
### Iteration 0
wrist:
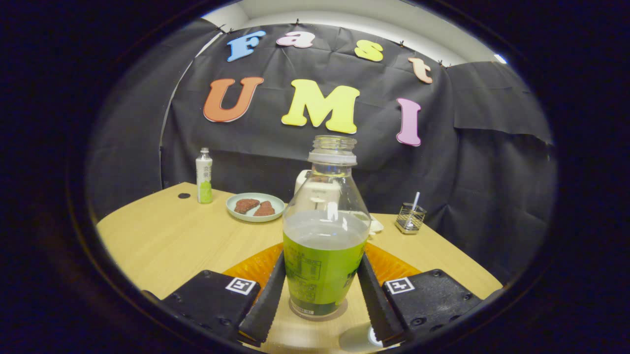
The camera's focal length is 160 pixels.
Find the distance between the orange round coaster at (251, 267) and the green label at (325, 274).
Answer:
5.4 cm

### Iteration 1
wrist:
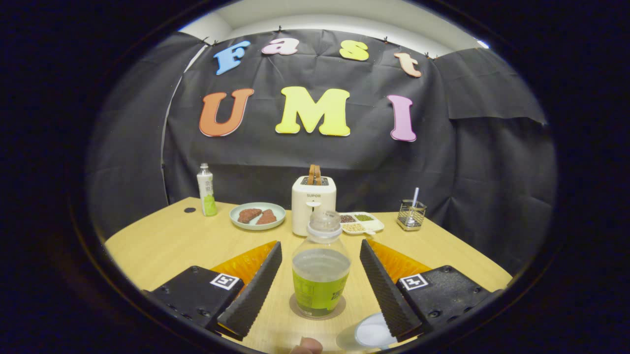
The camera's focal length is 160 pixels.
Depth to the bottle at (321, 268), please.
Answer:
12.0 cm
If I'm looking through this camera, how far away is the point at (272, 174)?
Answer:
67.6 cm
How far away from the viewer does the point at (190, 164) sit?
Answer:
61.6 cm
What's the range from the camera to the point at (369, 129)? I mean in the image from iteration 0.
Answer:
66.6 cm
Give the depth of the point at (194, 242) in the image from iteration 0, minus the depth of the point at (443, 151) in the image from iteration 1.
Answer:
-46.7 cm
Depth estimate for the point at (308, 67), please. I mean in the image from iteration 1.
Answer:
62.4 cm
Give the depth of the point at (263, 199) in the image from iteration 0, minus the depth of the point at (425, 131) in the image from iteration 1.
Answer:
-12.2 cm
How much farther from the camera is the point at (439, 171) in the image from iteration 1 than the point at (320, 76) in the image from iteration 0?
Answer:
10.2 cm
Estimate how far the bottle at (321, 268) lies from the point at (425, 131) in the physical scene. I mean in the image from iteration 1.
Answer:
90.1 cm
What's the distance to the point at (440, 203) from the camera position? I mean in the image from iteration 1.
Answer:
74.7 cm
